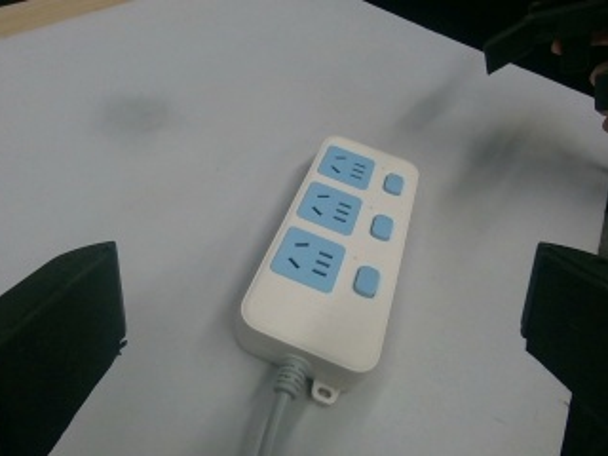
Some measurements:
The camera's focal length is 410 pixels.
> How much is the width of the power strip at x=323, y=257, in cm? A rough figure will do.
Looks like 7 cm.
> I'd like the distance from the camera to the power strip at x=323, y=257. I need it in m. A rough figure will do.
About 0.22 m.
